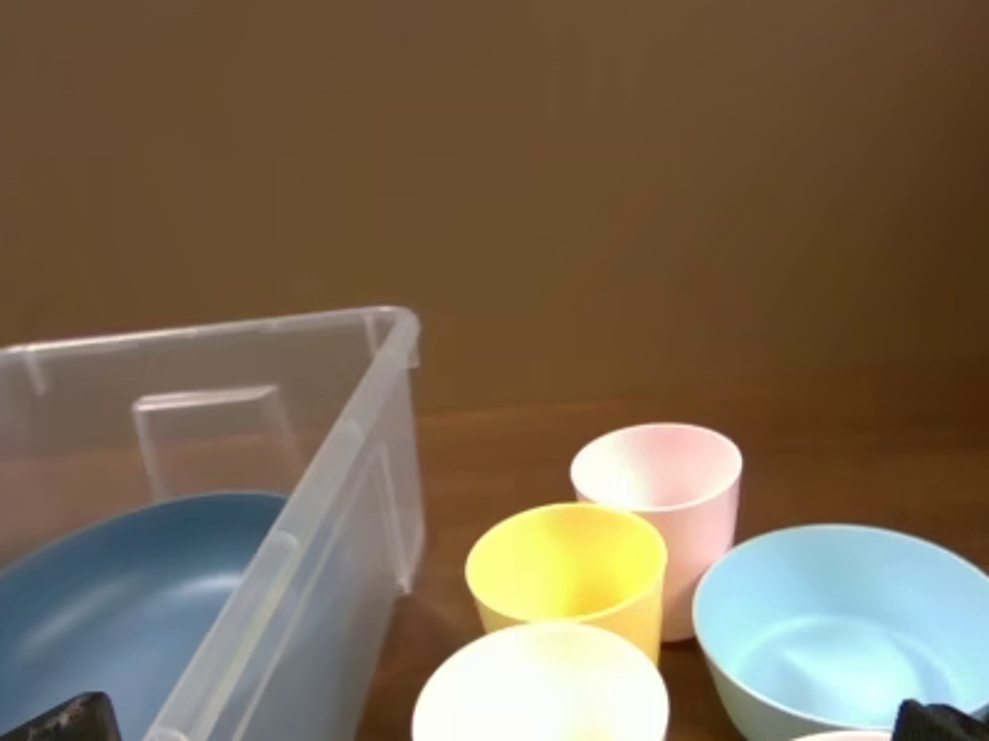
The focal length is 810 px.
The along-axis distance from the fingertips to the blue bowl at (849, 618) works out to 0.226m.
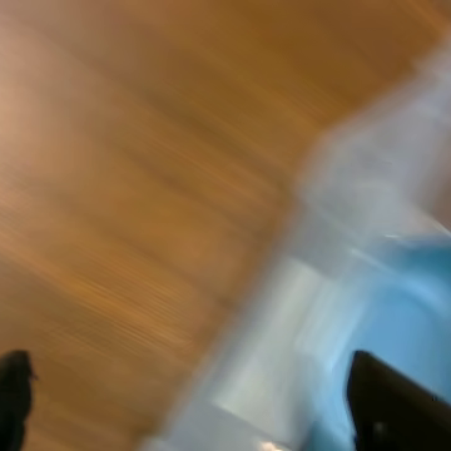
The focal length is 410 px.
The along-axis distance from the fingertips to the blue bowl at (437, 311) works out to 0.204m.
